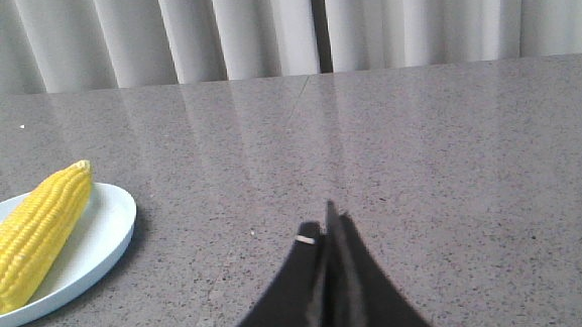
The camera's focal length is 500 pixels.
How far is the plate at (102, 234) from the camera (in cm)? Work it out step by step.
True size ≈ 13.7 cm
Edges: (37, 318), (127, 192)
Size in the image = √((127 - 37)² + (318 - 192)²) = 155 px
Distance = focal length · true size / size in the image = 500 · 13.7 / 155 = 44.2 cm
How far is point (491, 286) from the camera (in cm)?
33.8
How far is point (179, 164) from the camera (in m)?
0.56
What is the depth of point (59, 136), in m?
0.69
